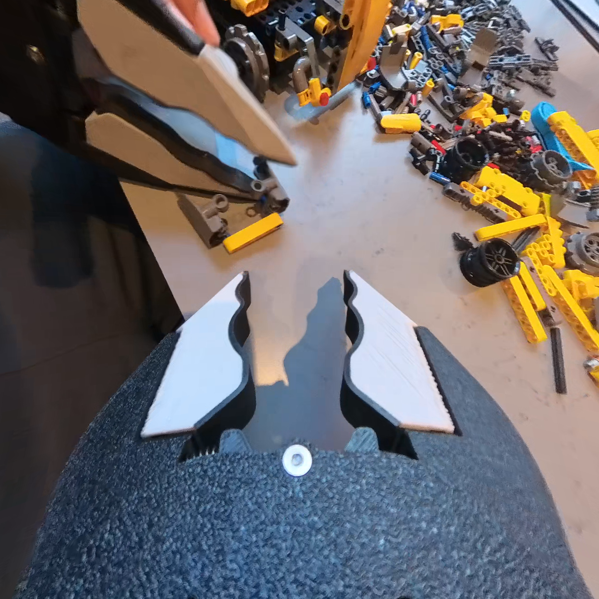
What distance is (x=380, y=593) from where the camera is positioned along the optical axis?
3.7 centimetres

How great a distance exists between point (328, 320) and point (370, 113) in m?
0.19

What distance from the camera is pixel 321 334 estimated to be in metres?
0.16

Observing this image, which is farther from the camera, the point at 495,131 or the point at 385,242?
the point at 495,131

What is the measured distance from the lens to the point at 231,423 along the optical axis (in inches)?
2.72

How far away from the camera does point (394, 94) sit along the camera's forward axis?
22.0 cm

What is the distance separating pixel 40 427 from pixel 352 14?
0.34m

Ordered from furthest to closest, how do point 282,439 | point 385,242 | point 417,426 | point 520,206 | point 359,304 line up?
1. point 520,206
2. point 385,242
3. point 282,439
4. point 359,304
5. point 417,426

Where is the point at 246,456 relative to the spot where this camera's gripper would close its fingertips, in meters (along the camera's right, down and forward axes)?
(-0.011, 0.047, -0.100)

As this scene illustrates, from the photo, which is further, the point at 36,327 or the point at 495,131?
the point at 495,131

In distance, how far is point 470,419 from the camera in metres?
0.06

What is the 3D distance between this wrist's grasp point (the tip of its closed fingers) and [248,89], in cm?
14.4

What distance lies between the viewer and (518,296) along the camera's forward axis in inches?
7.21

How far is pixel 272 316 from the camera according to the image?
0.504ft

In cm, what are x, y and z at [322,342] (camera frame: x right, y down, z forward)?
(1.4, 2.6, 15.5)

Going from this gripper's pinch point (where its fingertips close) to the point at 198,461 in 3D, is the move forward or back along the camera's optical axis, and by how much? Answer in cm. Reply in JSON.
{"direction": "back", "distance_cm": 10.2}

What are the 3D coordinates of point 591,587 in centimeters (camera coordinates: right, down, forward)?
(16.8, 16.5, 14.4)

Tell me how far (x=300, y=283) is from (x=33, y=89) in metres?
0.15

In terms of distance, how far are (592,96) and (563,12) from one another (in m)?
0.16

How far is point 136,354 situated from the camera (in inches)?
8.74

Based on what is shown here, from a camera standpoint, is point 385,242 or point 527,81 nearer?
point 385,242

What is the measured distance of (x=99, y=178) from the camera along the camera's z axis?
0.779ft

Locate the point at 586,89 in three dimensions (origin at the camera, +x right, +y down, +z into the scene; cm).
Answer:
(33.7, -24.7, 29.6)

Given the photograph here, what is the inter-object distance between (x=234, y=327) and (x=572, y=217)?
0.951 feet

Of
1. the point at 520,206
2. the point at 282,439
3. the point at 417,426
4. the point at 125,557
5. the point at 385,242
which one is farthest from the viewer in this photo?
the point at 520,206

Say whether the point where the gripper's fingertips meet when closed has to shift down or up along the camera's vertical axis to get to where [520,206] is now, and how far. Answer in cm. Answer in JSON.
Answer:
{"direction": "up", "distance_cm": 6.3}
